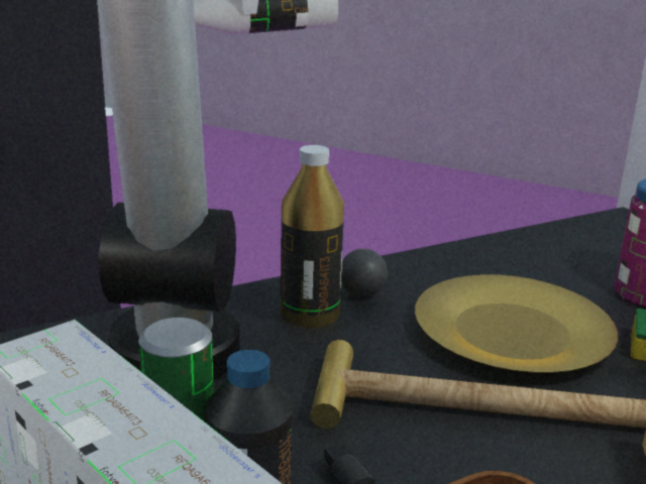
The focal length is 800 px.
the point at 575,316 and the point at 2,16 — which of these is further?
the point at 2,16

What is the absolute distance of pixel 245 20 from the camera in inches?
39.38

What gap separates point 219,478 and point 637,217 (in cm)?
70.4

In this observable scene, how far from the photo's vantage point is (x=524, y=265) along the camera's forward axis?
3.398 feet

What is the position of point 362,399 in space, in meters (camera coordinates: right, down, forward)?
(0.037, 0.148, 0.748)

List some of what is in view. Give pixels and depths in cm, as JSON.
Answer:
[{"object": "hammer", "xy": [459, 395], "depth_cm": 72.5}, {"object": "plate", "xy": [516, 323], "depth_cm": 88.5}, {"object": "bottle", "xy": [253, 413], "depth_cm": 55.5}, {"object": "ball", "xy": [363, 272], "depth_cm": 90.7}]

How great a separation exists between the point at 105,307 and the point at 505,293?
1380 millimetres

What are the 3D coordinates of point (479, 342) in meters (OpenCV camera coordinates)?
(0.166, 0.106, 0.844)

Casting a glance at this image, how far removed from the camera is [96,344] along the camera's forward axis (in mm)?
448

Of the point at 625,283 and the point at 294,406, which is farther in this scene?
the point at 625,283

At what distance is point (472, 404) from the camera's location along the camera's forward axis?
725mm

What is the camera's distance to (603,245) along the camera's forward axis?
1.106 metres

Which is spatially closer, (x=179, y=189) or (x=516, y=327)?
(x=179, y=189)

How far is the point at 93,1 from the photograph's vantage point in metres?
1.782

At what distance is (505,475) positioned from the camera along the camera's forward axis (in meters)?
0.638

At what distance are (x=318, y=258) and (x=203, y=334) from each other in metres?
0.269

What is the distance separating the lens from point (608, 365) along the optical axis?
818 millimetres

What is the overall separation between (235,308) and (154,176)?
266 mm
